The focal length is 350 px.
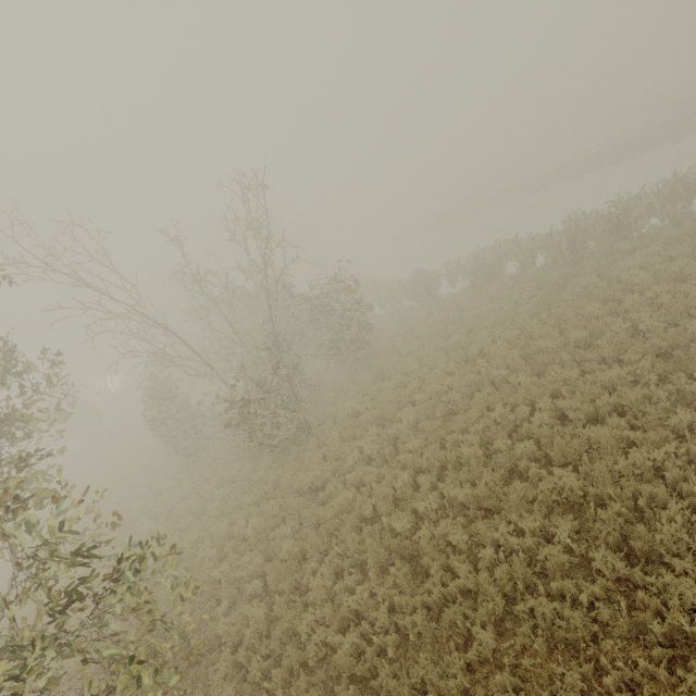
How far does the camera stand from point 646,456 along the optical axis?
21.5ft

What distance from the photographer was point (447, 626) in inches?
236

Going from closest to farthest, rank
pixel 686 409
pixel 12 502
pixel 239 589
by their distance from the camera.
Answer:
pixel 12 502 < pixel 686 409 < pixel 239 589

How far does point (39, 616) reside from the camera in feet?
10.8

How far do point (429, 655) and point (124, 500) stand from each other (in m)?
16.8

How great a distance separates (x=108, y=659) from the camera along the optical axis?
570 cm

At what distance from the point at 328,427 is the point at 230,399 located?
400 centimetres

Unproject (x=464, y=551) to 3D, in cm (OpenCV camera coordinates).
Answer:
(236, 412, 703)

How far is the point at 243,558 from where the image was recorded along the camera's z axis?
9.39 meters

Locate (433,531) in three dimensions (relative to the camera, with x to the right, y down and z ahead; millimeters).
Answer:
(1834, 3937, 7477)

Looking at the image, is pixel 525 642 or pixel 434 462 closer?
pixel 525 642

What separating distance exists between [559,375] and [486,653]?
691cm

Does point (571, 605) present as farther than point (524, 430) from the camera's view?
No

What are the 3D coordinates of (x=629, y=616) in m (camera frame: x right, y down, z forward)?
(4.07, 3.88, 5.04)

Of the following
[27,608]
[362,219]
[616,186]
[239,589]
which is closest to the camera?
[239,589]

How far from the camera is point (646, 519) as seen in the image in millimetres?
5965

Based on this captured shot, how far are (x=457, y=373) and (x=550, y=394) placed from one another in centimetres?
322

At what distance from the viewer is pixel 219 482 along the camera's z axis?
13820 mm

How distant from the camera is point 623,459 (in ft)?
22.1

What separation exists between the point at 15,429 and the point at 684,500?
1319 centimetres

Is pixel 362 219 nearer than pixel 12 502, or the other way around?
pixel 12 502
